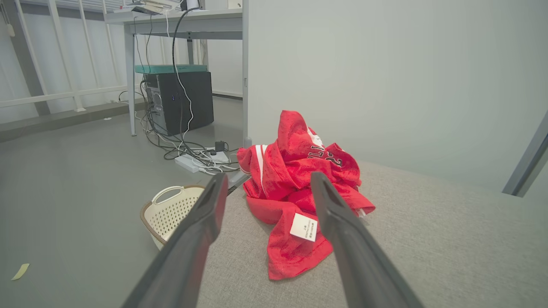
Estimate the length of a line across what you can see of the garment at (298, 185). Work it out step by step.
Real size: about 18.6 cm
Endpoints: (277, 133), (327, 256)
Size in the image = sqrt((327 - 277)^2 + (256 - 133)^2) = 133 px
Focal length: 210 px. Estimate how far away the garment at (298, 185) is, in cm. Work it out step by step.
Depth = focal length * real size / size in the image = 210 * 18.6 / 133 = 29.4 cm
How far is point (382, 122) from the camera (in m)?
0.74
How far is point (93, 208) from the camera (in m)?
0.89
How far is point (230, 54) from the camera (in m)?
3.16
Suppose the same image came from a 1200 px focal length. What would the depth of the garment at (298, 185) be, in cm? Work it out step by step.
Depth = focal length * real size / size in the image = 1200 * 18.6 / 133 = 167.8 cm
